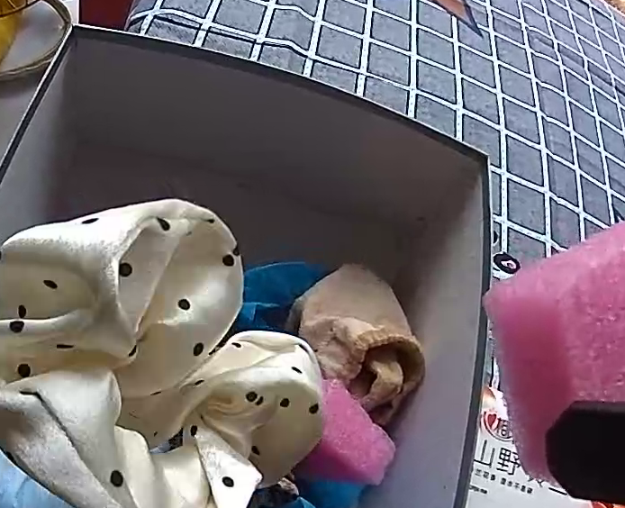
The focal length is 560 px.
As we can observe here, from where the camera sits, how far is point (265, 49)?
37.8 cm

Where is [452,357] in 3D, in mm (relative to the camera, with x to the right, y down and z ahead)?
(63, 43, 238)

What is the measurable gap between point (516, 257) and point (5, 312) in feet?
1.13

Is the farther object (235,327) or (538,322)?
(235,327)

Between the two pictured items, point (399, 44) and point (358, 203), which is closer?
point (358, 203)

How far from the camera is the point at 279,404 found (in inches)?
4.34

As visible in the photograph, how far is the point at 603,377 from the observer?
0.322ft

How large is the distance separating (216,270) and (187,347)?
0.65 inches

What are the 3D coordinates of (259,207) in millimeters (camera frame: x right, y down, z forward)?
(-30, -27, 318)

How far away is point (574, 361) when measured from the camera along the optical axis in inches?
3.85

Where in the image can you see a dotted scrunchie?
(131,396)

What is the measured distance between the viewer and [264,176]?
0.31 m

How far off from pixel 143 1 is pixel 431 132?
0.25 metres

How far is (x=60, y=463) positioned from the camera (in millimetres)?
70

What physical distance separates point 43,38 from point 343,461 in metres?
1.12

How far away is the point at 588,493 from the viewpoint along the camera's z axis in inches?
3.62

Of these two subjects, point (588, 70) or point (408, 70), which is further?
point (588, 70)

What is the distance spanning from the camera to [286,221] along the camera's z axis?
320 mm

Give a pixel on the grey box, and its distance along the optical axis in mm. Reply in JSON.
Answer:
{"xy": [468, 324], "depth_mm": 233}
